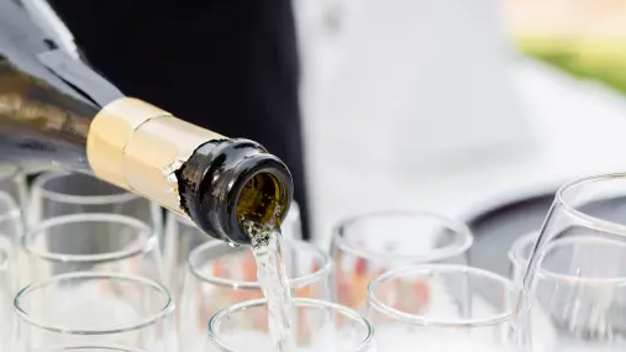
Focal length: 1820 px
Between the glass rim at (94, 350) and the dark tray at (505, 230), the one closer to the camera is the glass rim.
The point at (615, 299) and the glass rim at (94, 350) sit about 17 centimeters from each other.
From the lens, the point at (556, 346) is about 58 centimeters away.
The point at (188, 176) sits 59 centimeters from the camera.
